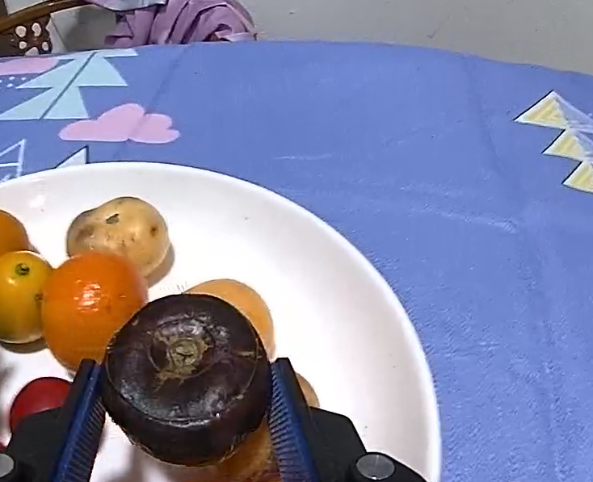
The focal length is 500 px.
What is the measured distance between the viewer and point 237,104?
34.9 centimetres

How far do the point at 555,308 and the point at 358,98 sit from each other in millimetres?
211

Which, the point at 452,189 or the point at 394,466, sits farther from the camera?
the point at 452,189

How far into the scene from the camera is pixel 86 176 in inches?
8.94

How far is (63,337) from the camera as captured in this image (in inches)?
5.93

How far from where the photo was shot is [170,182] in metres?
0.23

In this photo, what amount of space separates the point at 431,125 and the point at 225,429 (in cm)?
29.5

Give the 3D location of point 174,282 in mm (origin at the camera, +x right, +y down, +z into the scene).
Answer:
(-53, 18, 212)

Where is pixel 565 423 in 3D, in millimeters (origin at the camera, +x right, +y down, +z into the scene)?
(118, 74, 179)

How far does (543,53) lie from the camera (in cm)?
114.5

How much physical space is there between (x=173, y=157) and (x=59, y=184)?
9.1cm

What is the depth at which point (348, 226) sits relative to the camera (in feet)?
0.85

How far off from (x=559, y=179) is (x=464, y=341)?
16.8 cm

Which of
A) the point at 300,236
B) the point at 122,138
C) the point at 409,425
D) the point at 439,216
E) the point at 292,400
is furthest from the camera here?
the point at 122,138

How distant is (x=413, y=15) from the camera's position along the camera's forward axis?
1.13m

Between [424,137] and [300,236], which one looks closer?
[300,236]

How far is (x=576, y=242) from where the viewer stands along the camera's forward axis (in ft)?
0.86

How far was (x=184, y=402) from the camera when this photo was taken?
0.334ft

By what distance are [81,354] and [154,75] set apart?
289 millimetres

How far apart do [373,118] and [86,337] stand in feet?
0.85

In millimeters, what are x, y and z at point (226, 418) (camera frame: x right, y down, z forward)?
(-14, 38, 100)

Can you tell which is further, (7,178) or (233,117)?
(233,117)

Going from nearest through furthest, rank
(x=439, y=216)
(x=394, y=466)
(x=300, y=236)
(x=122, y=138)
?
(x=394, y=466) → (x=300, y=236) → (x=439, y=216) → (x=122, y=138)
